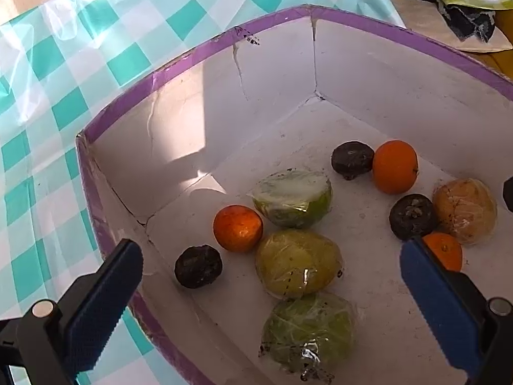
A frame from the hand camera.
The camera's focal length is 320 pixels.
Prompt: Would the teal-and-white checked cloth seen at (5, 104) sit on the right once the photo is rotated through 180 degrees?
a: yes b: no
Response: a: yes

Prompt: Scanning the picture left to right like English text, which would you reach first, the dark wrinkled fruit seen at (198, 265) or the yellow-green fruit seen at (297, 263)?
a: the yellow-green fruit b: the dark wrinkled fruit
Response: b: the dark wrinkled fruit

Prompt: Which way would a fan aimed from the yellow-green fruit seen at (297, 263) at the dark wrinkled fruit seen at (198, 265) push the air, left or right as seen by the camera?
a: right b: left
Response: b: left

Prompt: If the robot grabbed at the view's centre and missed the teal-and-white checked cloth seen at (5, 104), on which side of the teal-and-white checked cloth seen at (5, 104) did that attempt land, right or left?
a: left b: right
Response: b: right

